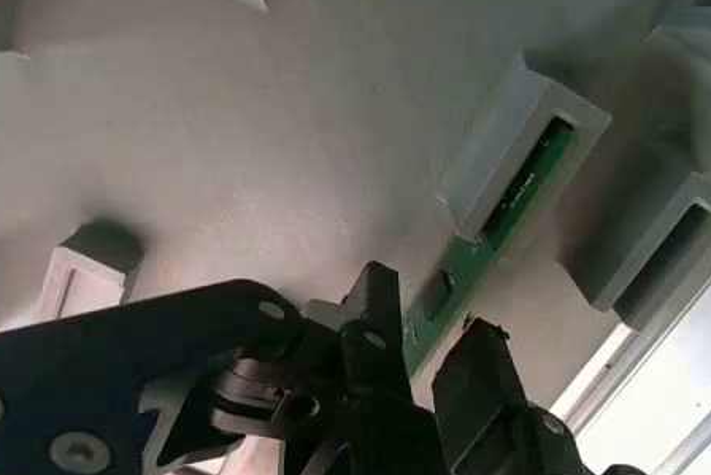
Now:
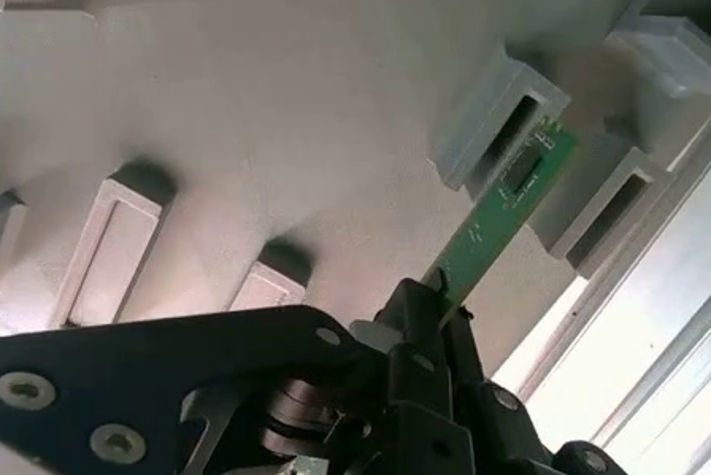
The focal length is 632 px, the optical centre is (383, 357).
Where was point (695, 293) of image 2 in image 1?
out of view
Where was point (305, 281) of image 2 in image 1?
hidden
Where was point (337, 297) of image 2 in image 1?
hidden
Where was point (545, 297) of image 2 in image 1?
[577, 350]
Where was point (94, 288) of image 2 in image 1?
hidden
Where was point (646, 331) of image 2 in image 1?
[693, 385]
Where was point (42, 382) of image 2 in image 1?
on the gripper
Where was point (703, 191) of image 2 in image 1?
out of view
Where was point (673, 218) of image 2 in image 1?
out of view
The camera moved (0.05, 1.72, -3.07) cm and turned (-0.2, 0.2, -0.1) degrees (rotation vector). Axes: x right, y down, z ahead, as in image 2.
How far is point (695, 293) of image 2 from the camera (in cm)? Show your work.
In image 1: out of view, so can't triangulate
Depth ≈ 21.1 cm
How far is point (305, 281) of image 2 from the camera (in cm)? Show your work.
In image 1: hidden, so can't triangulate
Depth ≈ 19.7 cm
